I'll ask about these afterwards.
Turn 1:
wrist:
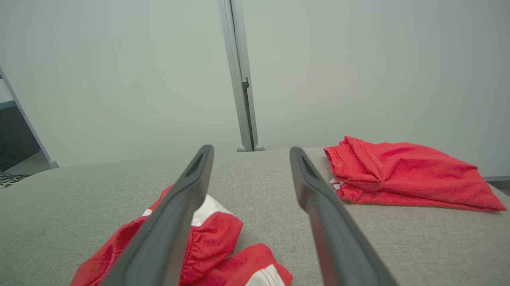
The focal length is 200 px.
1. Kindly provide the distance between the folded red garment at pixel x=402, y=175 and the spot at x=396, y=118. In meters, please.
about 0.497 meters
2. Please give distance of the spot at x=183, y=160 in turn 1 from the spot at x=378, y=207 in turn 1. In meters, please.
about 0.403 meters
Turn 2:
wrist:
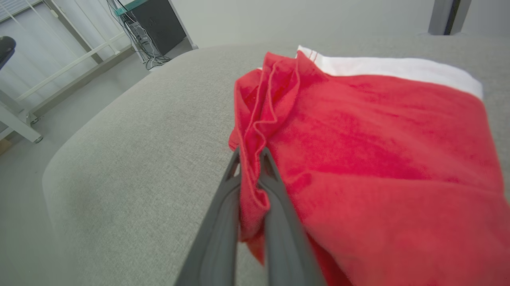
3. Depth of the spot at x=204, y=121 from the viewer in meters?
about 0.254 meters
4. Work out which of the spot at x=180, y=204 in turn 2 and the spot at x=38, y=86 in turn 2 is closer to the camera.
the spot at x=180, y=204 in turn 2
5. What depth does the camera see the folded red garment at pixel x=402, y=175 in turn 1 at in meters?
about 0.276 meters
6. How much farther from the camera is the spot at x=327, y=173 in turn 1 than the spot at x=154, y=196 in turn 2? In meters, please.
0.141 meters
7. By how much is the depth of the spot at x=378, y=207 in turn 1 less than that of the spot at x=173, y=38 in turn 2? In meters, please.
1.811 meters
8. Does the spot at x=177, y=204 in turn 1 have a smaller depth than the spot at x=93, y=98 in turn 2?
yes
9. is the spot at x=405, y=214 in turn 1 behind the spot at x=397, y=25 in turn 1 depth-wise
no
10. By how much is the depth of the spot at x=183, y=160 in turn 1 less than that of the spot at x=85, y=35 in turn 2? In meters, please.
1.863 meters
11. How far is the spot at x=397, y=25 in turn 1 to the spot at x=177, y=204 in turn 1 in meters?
about 0.749 meters
